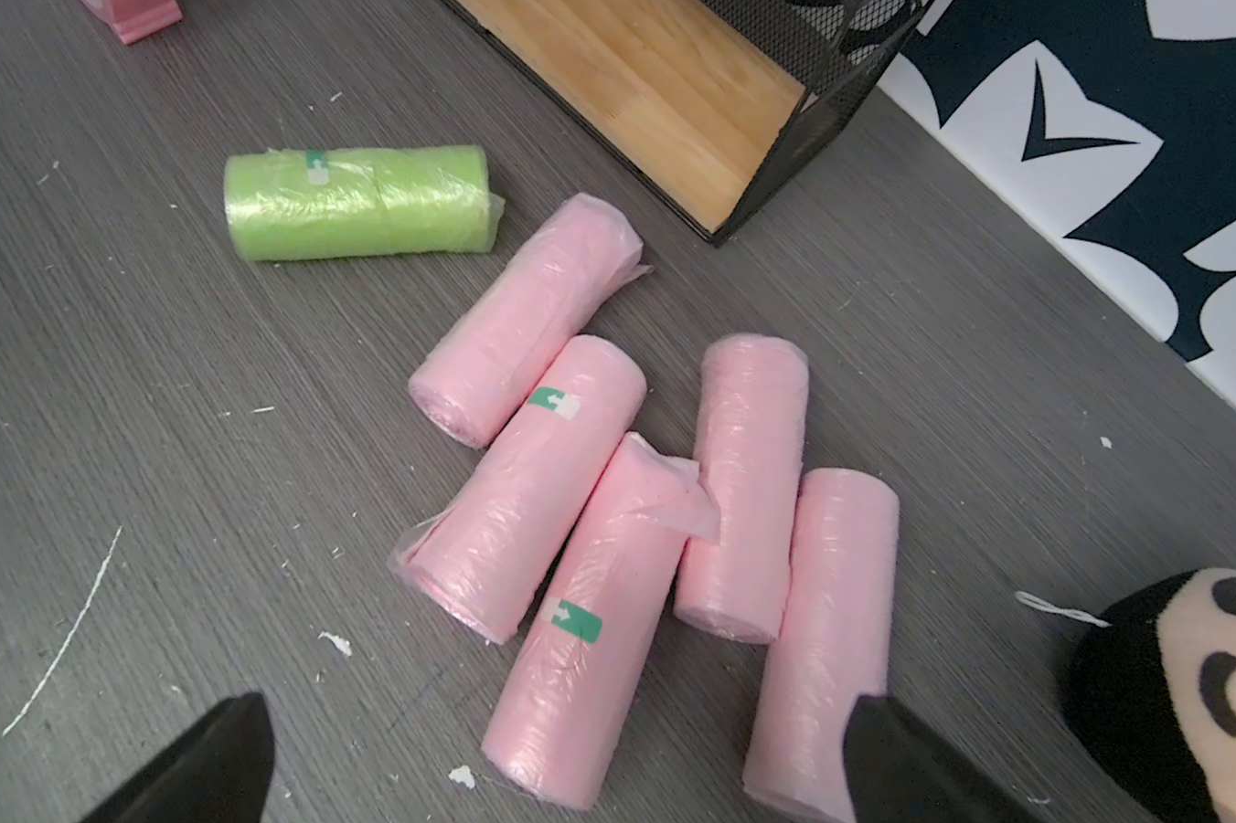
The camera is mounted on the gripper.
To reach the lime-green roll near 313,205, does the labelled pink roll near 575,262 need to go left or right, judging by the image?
left
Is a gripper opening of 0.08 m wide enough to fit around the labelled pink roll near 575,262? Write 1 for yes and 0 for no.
1
